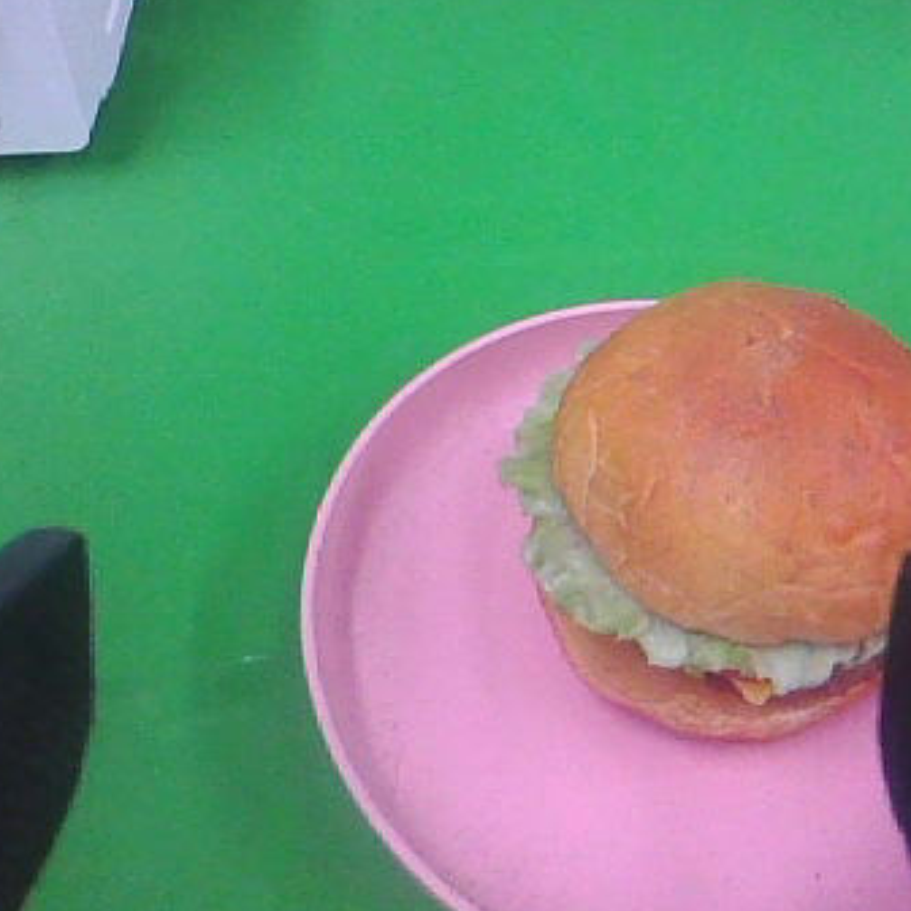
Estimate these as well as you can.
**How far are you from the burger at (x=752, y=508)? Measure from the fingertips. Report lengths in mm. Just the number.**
201

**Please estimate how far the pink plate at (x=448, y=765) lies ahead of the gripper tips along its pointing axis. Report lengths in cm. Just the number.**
19

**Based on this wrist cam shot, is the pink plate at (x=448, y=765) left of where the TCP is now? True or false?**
true

